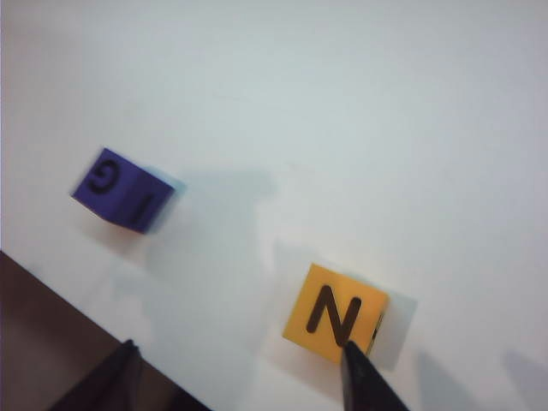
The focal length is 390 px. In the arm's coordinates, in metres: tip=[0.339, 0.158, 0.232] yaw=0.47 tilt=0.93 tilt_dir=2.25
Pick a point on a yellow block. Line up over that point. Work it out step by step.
Yellow block: pixel (336, 313)
Spot straight below the gripper: (334, 352)
Error right in the image ~ 0.002 m
Error up in the image ~ 0.022 m
Image right, in the arm's axes = (cos(yaw), sin(yaw)) = (cos(0.47), sin(0.47)) = (0.892, 0.453)
Image up, in the arm's axes = (-sin(yaw), cos(yaw)) = (-0.453, 0.892)
Move = error right * image right + error up * image up = 0.002 * (0.892, 0.453) + 0.022 * (-0.453, 0.892) = (-0.008, 0.021) m
New position = tip + move = (0.339, 0.158) + (-0.008, 0.021) = (0.331, 0.179) m
Length of the move = sqrt((-0.008)**2 + 0.021**2) = 0.022 m
Lined up before moving (within 0.02 m)? 0.022 >= 0.02, so no
